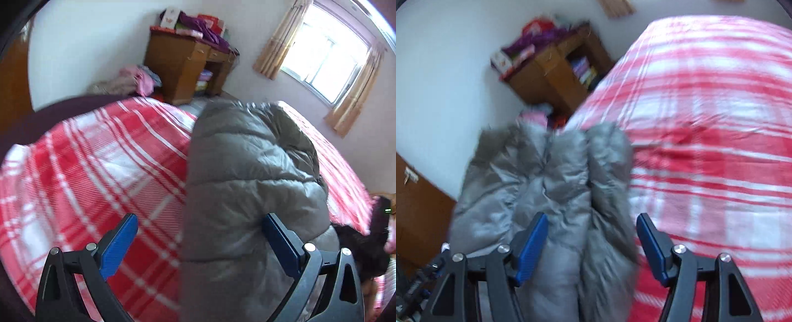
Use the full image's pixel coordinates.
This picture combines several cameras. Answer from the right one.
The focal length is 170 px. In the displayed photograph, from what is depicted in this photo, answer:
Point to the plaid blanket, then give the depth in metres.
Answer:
(719, 149), 0.151 metres

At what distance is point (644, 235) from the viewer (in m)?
0.094

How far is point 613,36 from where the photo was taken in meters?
1.686

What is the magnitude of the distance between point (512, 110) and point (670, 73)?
163.0 cm

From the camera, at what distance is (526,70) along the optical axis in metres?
1.210

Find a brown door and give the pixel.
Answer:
(405, 199)

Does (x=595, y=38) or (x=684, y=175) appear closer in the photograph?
(x=684, y=175)

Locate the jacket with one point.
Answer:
[551, 183]

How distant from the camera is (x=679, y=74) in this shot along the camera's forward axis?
0.872 ft

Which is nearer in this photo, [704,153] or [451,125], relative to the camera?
[704,153]

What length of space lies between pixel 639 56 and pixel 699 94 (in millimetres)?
295

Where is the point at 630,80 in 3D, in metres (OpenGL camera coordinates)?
(0.081, 0.178, -0.337)

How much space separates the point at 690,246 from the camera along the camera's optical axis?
0.378 feet

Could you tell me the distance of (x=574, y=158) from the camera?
174mm

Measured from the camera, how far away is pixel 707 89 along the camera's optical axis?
21.0 cm

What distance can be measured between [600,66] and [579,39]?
1.401 ft

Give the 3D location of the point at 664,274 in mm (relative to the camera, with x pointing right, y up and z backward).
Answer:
(34, -53, -60)

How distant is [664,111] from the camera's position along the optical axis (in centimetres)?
22.8

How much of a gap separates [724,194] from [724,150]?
2.13 inches

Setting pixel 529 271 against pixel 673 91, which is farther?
pixel 673 91
